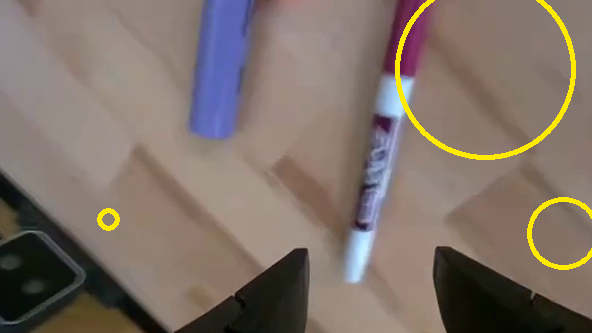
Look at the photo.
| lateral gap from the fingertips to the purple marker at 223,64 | 5.4 cm to the left |
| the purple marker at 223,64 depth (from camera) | 13.4 cm |
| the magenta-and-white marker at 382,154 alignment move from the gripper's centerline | 0.5 cm to the right, 2.3 cm up |
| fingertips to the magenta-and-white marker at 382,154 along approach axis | 3.9 cm |
